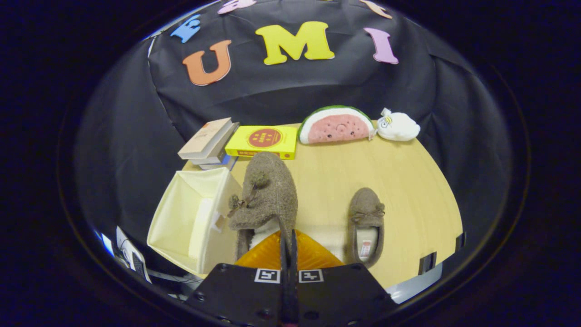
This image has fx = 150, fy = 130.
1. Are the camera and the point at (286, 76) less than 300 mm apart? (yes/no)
no
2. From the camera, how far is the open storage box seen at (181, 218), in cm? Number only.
28.6
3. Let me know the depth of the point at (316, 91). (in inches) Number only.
27.1
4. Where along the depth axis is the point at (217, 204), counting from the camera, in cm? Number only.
23.4
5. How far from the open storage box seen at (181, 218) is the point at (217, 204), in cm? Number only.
19.6
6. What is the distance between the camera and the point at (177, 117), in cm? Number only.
71.8
